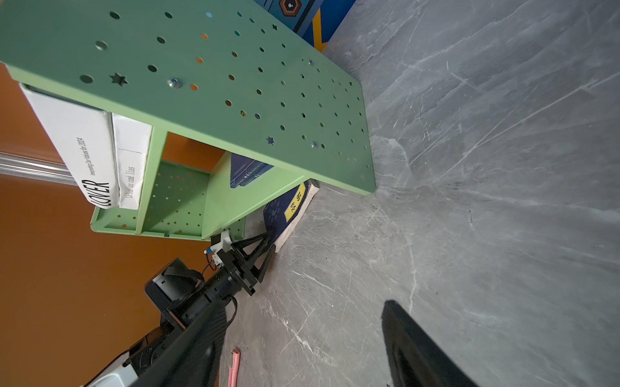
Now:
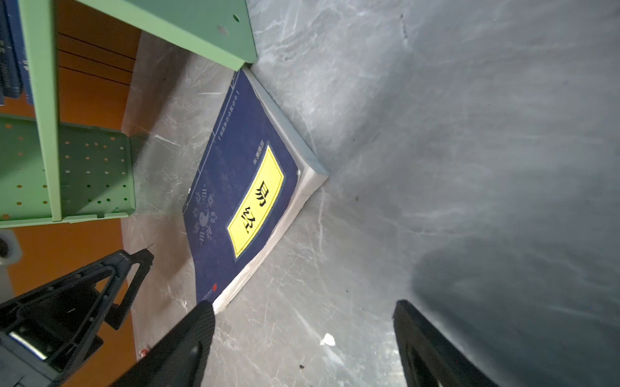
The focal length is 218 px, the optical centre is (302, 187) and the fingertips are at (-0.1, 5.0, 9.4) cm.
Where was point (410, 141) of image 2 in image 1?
[470, 274]
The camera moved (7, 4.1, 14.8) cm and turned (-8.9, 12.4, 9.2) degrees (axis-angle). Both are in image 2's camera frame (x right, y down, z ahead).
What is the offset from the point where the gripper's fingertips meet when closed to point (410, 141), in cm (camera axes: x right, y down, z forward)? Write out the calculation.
Same point in image 1: (470, 274)
Lens distortion: small, but non-square pixels can throw off triangulation
Depth: about 10.5 cm
Right of the camera = (x - centre x) * depth / focal length = (410 - 302) * 10.5 / 218 = 5.2 cm
Down from the camera = (y - centre y) * depth / focal length = (141 - 187) * 10.5 / 218 = -2.2 cm
Offset = (right, down, depth) - fingertips = (5.2, -2.2, 10.5) - (-0.1, 5.0, 9.4) = (5.3, -7.2, 1.1) cm
Is that point where the fingertips would close? no
